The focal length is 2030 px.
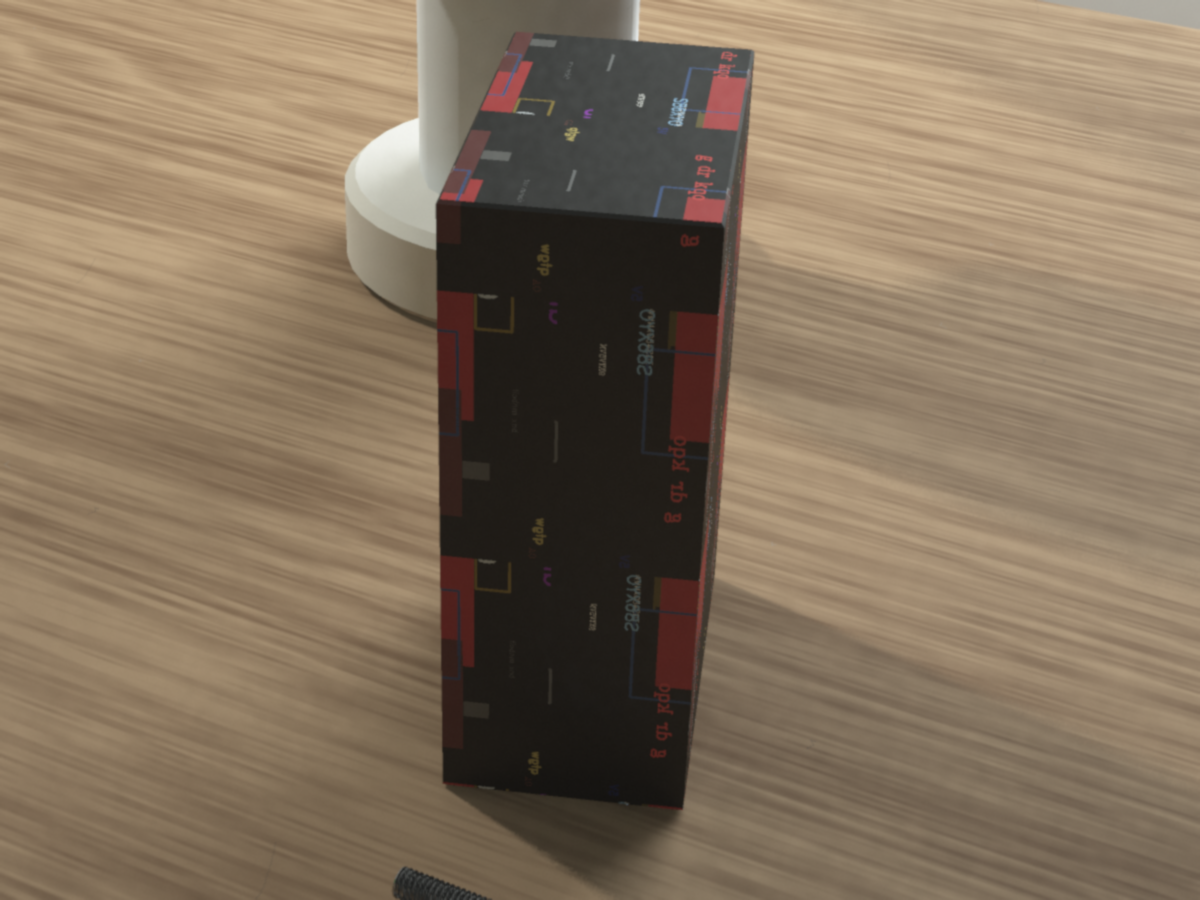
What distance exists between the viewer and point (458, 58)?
0.689 m

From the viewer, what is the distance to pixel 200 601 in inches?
22.60

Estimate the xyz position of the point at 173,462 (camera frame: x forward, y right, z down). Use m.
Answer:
(0.635, -0.134, 0.004)

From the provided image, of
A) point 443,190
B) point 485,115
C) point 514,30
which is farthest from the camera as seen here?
point 514,30

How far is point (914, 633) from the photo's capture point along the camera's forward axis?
0.572 metres

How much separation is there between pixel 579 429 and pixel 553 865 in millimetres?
112

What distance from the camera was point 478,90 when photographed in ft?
2.271

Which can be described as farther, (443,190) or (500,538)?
(500,538)

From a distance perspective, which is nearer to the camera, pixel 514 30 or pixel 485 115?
pixel 485 115

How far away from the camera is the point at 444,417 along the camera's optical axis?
454 millimetres

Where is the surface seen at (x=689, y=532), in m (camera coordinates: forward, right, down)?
(0.462, 0.020, 0.019)

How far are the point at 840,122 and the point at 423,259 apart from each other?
257 millimetres

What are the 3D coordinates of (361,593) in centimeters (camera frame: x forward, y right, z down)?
(58.0, -6.8, 4.1)

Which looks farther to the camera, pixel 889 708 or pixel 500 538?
pixel 889 708

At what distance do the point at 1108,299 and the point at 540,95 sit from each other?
34.1cm

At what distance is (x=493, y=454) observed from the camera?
0.457 metres

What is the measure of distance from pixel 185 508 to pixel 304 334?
0.112 metres

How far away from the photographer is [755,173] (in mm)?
834

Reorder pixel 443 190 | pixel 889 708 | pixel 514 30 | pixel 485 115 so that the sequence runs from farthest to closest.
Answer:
pixel 514 30 → pixel 889 708 → pixel 485 115 → pixel 443 190

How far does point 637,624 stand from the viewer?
0.477m

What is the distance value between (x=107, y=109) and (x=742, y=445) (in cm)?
36.5

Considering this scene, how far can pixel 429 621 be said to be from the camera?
0.570 metres

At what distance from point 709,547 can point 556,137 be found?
12.0 centimetres
